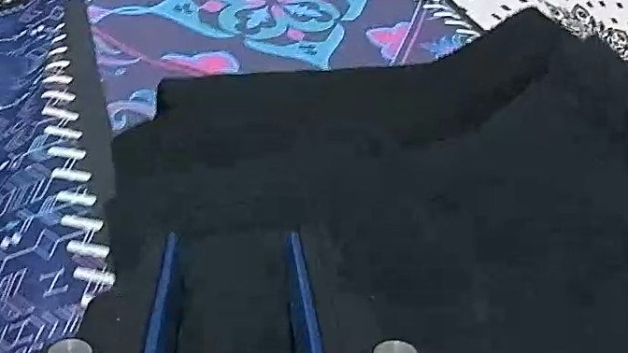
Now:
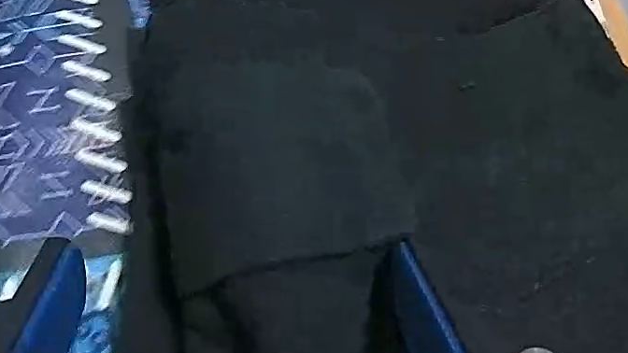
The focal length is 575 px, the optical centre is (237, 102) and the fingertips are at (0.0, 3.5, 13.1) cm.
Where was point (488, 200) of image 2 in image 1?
[510, 298]
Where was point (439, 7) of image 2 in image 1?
[436, 99]
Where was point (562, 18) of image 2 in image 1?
[578, 69]
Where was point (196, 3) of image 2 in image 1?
[162, 177]
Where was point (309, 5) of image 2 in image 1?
[280, 141]
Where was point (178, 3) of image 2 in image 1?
[152, 173]
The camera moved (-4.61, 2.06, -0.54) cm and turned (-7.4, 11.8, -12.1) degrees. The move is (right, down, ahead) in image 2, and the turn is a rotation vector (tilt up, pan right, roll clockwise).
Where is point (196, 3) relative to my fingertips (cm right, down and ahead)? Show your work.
Same point in image 1: (162, 177)
Lens distortion: small
Without the rotation = (162, 177) rotated by (7.4, -11.8, 12.1) degrees = (31, 74)
Parallax in x = 31 - 196 = -165 px
Pixels from centre = 31 - 237 = -206 px
Depth = (focal length · move right - pixels from centre · move ahead) / parallax = (575 · (-4.61) - (-206) · (-0.54)) / (-165) = (-2650.75 - 111.24) / (-165) = -2761.99 / (-165) = 16.7 cm
Right of the camera = (x - centre x) · depth / focal length = (196 - 237) · 16.7 / 575 = -1.2 cm
Down from the camera = (y - centre y) · depth / focal length = (3 - 102) · 16.7 / 575 = -2.9 cm
Offset = (right, down, depth) - fingertips = (-1.2, -2.9, 16.7) - (0.0, 3.5, 13.1) = (-1.2, -6.4, 3.6) cm
Would the fingertips close on that exact spot? no
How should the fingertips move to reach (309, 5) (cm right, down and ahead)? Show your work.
Same point in image 1: (280, 141)
Lens distortion: small
Without the rotation = (280, 141) rotated by (7.4, -11.8, 12.1) degrees = (160, 63)
Parallax in x = 160 - 309 = -149 px
Pixels from centre = 160 - 237 = -77 px
Depth = (focal length · move right - pixels from centre · move ahead) / parallax = (575 · (-4.61) - (-77) · (-0.54)) / (-149) = (-2650.75 - 41.58) / (-149) = -2692.33 / (-149) = 18.1 cm
Right of the camera = (x - centre x) · depth / focal length = (309 - 237) · 18.1 / 575 = 2.3 cm
Down from the camera = (y - centre y) · depth / focal length = (5 - 102) · 18.1 / 575 = -3.1 cm
Offset = (right, down, depth) - fingertips = (2.3, -3.1, 18.1) - (0.0, 3.5, 13.1) = (2.3, -6.6, 5.0) cm
Would the fingertips close on that exact spot? no
